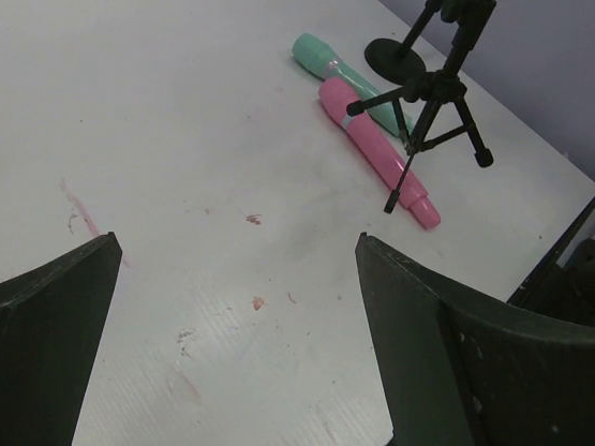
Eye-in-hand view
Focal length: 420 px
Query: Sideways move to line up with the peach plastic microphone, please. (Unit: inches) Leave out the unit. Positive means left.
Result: -4.5
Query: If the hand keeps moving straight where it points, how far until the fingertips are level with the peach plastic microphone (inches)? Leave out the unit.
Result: 14.8
